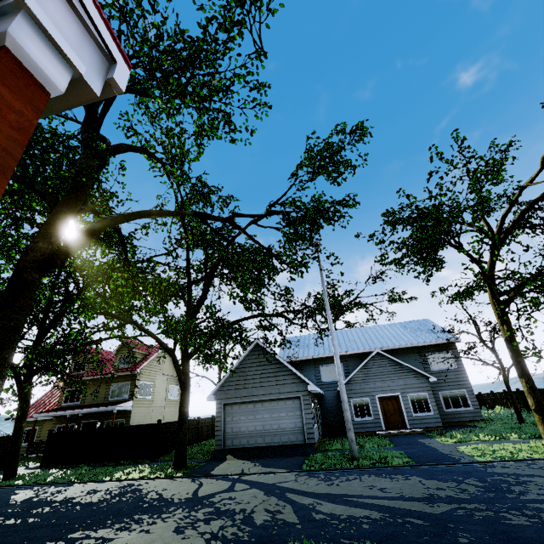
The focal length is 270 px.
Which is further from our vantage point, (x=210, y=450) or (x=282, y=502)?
(x=210, y=450)

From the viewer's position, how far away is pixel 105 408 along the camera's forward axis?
2209 cm

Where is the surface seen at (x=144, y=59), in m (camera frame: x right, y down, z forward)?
(-4.22, -7.03, 8.98)

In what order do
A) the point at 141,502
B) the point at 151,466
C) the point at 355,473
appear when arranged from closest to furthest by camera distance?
the point at 141,502 → the point at 355,473 → the point at 151,466

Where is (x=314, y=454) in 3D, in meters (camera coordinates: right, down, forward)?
(2.24, 9.53, 14.22)

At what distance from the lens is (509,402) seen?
26453mm

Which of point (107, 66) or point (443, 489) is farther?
point (443, 489)

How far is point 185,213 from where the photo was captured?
417 inches

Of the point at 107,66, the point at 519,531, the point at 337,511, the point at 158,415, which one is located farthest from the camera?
the point at 158,415

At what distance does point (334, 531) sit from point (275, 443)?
11.3m

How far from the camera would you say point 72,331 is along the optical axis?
1085cm

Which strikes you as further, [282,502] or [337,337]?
[337,337]

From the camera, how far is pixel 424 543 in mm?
4895

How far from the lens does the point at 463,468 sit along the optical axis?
9.48 metres

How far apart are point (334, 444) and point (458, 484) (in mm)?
8432

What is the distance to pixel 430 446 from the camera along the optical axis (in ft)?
44.2

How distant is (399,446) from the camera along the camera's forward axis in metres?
14.2

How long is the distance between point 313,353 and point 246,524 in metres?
19.1

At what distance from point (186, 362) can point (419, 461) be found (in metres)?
12.5

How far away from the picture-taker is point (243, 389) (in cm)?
1744

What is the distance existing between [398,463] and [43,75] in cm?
1438

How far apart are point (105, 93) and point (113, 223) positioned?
9100mm

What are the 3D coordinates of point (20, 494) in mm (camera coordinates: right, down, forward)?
(-10728, 9493, 11617)
